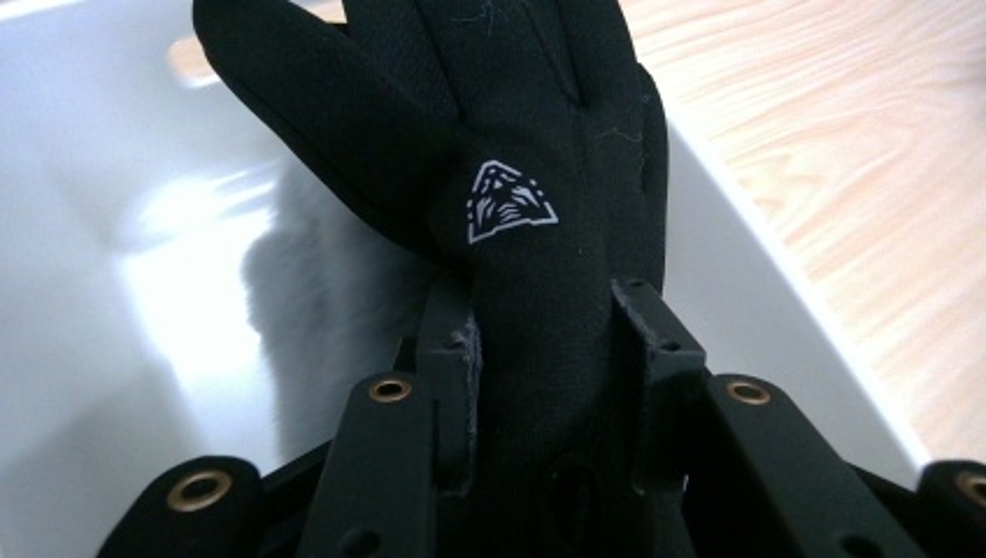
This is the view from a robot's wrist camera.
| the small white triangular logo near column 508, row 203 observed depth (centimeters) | 9.2 |
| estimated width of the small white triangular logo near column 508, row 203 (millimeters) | 14 |
